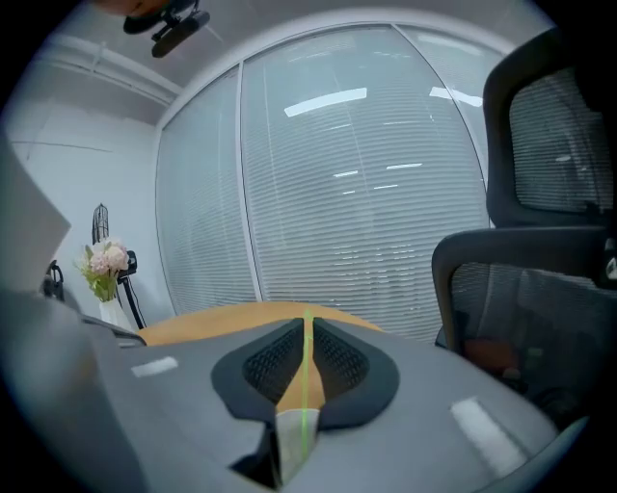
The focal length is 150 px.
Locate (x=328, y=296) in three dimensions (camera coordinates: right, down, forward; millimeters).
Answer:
(84, 223, 620)

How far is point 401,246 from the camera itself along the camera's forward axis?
1.677ft

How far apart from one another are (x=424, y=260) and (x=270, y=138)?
87.9cm

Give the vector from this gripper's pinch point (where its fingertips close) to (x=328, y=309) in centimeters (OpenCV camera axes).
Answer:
(8.1, 19.5, 42.8)

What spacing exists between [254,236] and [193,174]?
2.225ft

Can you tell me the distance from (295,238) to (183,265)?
3.098 feet

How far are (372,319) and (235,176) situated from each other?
960mm

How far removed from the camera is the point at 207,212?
0.76 meters

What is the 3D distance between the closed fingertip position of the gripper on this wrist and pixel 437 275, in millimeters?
219

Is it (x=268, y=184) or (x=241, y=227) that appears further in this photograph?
(x=241, y=227)

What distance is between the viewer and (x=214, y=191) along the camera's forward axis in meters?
0.73

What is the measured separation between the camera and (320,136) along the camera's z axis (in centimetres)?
54.3

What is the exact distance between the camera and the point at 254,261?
0.70 m

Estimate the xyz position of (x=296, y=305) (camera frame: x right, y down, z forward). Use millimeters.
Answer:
(-54, 258, 597)

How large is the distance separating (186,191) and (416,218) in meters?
1.34

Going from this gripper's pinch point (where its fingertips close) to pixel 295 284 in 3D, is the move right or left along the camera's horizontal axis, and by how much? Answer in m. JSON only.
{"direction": "left", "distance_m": 0.056}

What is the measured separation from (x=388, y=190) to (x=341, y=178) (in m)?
0.19

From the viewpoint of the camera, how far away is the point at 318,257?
2.008ft

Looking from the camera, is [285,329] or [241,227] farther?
[241,227]

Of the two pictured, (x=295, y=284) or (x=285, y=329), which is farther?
(x=295, y=284)

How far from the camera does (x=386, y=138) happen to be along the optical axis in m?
0.47

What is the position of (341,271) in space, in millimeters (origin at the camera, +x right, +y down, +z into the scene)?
(135, 106, 590)

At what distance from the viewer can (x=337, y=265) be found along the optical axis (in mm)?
592

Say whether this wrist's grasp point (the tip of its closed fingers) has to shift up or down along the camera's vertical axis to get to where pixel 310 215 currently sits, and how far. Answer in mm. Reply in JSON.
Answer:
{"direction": "up", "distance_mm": 180}

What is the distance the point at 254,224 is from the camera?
0.69 m

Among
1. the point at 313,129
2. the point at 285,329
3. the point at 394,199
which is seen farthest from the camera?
the point at 313,129

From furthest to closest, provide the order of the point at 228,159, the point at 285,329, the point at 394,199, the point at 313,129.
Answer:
the point at 228,159, the point at 313,129, the point at 394,199, the point at 285,329
